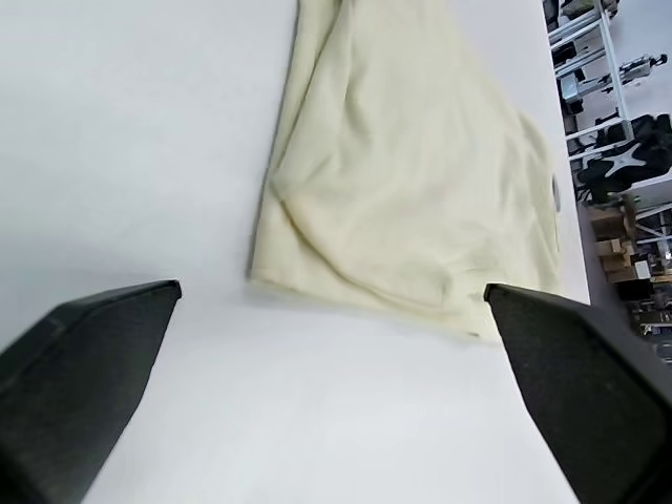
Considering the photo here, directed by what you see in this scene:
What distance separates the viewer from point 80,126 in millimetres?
103

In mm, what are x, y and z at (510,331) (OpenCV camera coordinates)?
(49, 17, 89)

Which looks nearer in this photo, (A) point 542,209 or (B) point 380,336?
(B) point 380,336

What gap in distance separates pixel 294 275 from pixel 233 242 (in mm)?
30

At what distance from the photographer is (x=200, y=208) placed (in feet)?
0.408

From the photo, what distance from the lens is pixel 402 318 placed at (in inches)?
7.86

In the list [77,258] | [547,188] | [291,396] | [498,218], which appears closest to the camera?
[77,258]

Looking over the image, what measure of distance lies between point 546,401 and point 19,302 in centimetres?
14.0

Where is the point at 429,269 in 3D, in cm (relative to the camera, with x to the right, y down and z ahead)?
(6.3, 0.0, 21.4)

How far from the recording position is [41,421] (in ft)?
0.168

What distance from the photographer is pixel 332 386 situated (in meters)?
0.156

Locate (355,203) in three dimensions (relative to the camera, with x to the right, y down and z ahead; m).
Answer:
(0.011, -0.035, 0.171)

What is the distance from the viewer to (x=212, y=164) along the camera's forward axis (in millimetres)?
130

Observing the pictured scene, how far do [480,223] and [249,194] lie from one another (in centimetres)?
21.3

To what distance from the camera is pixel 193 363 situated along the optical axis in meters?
0.118

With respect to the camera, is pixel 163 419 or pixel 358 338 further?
pixel 358 338

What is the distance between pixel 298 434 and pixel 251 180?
11.4cm

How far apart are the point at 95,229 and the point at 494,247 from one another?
28.7 cm

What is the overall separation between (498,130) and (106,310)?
0.379 meters

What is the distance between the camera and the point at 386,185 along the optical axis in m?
0.190

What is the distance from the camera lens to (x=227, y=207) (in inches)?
5.17

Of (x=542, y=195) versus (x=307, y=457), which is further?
(x=542, y=195)

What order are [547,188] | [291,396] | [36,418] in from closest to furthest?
[36,418]
[291,396]
[547,188]
